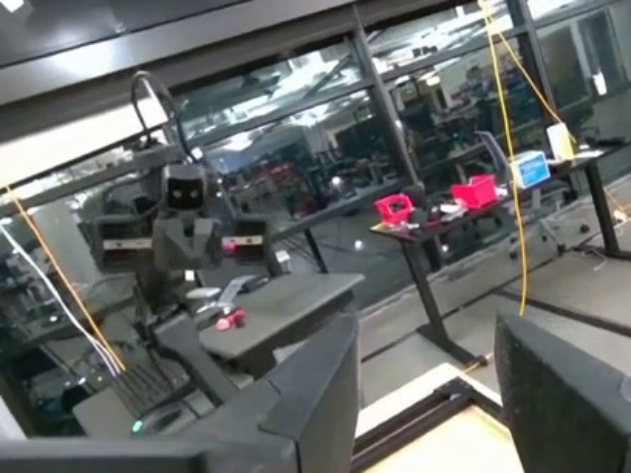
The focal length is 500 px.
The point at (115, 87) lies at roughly 359.8cm from the camera.
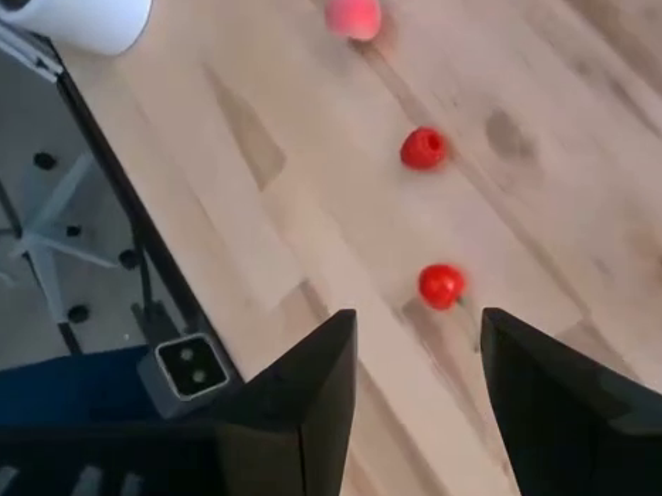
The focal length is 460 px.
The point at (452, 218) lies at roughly 25.9cm from the camera.
